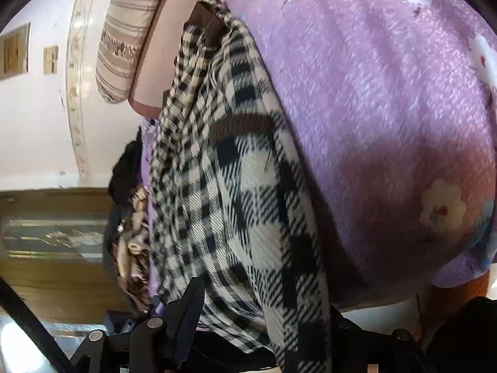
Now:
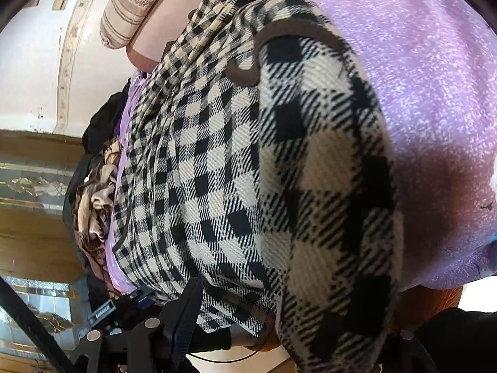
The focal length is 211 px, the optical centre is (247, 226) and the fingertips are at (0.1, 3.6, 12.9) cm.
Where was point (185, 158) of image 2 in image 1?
[195, 222]
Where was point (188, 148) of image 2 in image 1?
[197, 212]
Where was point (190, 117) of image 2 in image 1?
[193, 183]
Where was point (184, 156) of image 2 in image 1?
[195, 220]
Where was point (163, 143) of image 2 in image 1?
[179, 203]
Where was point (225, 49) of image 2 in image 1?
[207, 111]
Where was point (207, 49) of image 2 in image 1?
[195, 105]
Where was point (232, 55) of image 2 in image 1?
[211, 121]
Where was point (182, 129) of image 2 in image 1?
[189, 195]
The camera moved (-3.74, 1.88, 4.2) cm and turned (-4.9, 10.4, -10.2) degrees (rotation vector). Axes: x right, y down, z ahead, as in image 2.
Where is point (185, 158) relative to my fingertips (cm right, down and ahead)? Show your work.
In image 1: (195, 222)
Lens distortion: too large to triangulate
Depth ~ 14.9 cm
Right of the camera ~ -4.8 cm
Down from the camera ~ -5.2 cm
Offset = (right, down, depth) - fingertips = (-4.8, -5.2, 14.9) - (0.1, 3.6, 12.9) = (-4.9, -8.8, 2.0) cm
Between the fingers? no
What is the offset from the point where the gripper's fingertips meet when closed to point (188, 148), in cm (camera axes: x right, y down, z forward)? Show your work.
In image 1: (197, 212)
Lens distortion: too large to triangulate
Depth ~ 14.8 cm
Right of the camera ~ -4.5 cm
Down from the camera ~ -6.0 cm
Offset = (right, down, depth) - fingertips = (-4.5, -6.0, 14.8) - (0.1, 3.6, 12.9) = (-4.6, -9.6, 1.9) cm
Between the fingers? no
